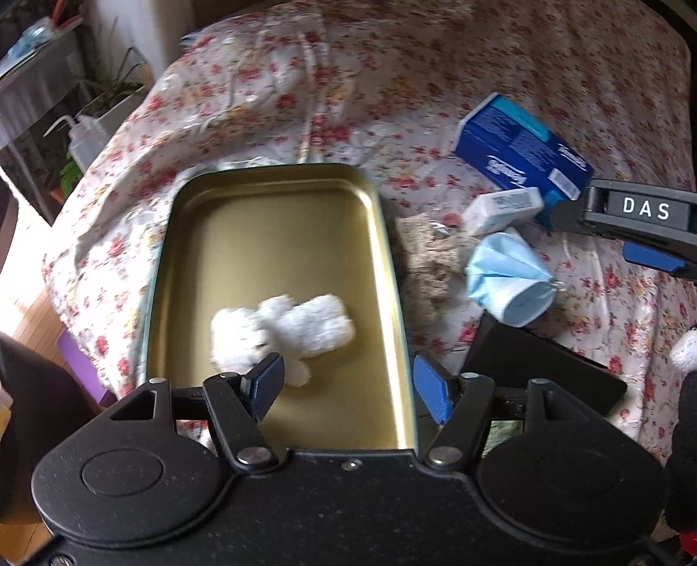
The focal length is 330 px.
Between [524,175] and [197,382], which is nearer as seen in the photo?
[197,382]

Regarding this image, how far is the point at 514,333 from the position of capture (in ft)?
0.765

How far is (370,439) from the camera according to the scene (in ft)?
0.770

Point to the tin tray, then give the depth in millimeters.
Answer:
(388,261), 266 millimeters

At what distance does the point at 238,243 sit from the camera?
0.962 ft

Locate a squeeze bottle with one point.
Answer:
[85,139]

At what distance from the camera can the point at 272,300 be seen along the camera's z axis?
0.835ft

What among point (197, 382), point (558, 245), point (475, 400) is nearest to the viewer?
point (475, 400)

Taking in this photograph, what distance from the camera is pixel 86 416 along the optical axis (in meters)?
0.443

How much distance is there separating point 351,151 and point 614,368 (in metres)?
0.386

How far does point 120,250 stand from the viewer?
0.912 feet

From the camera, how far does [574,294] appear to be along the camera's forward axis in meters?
0.299

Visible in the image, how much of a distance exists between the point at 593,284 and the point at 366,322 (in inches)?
10.61

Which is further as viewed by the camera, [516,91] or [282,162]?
[516,91]

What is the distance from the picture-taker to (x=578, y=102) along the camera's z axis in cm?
44.1

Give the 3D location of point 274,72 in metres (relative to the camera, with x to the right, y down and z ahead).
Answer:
(-0.091, -0.248, 0.314)

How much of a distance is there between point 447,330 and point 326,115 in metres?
0.273

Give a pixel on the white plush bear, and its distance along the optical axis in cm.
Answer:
[283,333], 23.4 cm

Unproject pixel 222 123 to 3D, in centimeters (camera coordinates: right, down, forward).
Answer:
(-14.5, -18.0, 31.3)

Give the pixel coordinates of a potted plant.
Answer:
(116, 94)

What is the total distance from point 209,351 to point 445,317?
0.700 feet
